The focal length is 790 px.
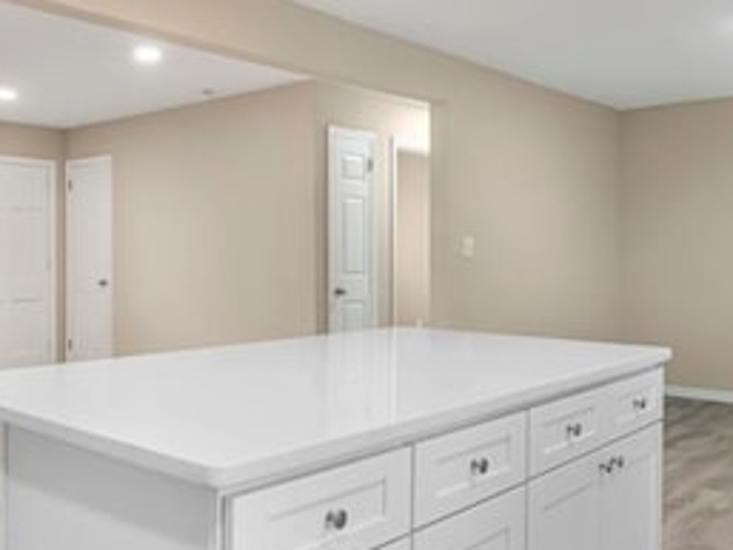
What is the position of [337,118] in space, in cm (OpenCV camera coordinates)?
(-25, -117, 580)

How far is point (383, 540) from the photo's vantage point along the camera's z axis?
1.46 metres

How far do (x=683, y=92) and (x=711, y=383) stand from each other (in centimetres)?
237

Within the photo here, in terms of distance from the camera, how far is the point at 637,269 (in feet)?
24.4

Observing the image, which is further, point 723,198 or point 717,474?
point 723,198

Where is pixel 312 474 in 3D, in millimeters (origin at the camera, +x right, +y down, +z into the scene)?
(-99, 322, 1301)

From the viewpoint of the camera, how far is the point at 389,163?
6.36 metres

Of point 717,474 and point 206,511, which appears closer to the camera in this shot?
point 206,511

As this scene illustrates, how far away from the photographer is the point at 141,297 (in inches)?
264

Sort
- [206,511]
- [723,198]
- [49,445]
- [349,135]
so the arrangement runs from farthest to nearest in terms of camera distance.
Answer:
[723,198] > [349,135] > [49,445] > [206,511]

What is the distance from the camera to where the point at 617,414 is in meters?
2.39

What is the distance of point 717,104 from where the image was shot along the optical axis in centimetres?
695

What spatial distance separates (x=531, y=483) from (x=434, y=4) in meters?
2.84

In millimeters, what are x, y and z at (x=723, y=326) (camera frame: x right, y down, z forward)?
(2772, 388, 7006)

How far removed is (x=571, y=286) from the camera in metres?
6.82

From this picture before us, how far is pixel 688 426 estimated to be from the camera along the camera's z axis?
5955mm

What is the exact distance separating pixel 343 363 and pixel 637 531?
1.04 metres

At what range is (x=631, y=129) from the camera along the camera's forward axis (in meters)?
7.41

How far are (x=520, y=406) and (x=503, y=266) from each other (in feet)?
13.8

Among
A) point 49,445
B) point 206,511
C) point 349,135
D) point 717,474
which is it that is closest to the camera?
point 206,511

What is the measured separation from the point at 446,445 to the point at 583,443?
70 cm

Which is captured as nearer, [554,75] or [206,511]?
[206,511]

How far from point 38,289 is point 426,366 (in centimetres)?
607
